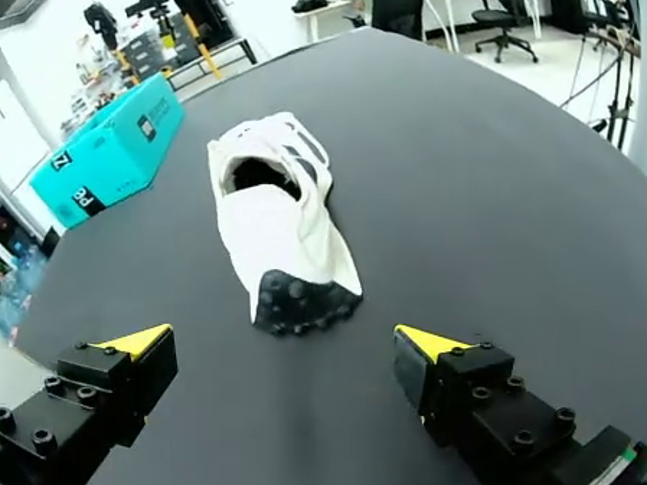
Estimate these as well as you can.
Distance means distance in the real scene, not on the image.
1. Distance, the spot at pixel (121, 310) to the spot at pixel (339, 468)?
Around 30 centimetres.
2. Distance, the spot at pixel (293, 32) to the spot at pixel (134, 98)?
Around 279 centimetres.
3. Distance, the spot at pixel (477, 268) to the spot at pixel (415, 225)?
Around 7 centimetres.
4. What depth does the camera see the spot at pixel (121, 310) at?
I'd say 30 centimetres.
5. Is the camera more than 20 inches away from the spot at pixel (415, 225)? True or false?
false
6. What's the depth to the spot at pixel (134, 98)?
About 51 centimetres from the camera.
